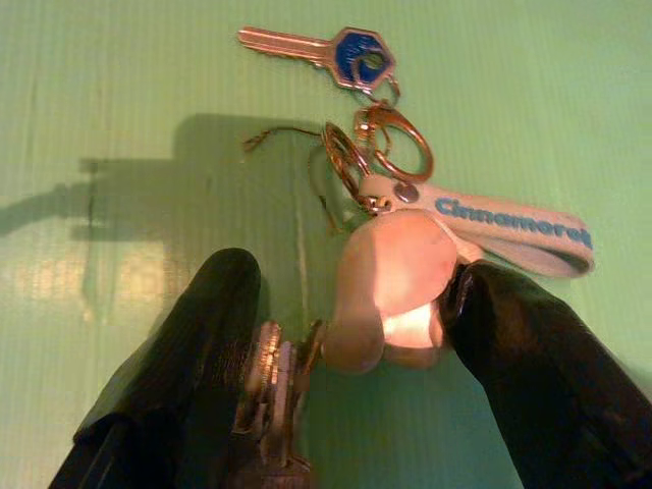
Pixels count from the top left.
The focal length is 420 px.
pixel [153, 305] distance to camera (inches) = 4.0
distant one of pixel [227, 442], pixel [275, 164] = pixel [275, 164]
camera depth of pixel [277, 134] (inches) = 4.7
closer: pixel [169, 269] or pixel [223, 290] = pixel [223, 290]
camera depth of pixel [236, 317] (inches) = 3.3
